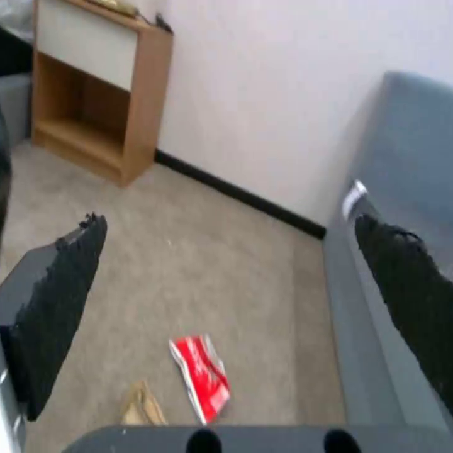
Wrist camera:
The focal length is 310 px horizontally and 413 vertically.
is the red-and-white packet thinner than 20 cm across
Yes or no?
Yes.
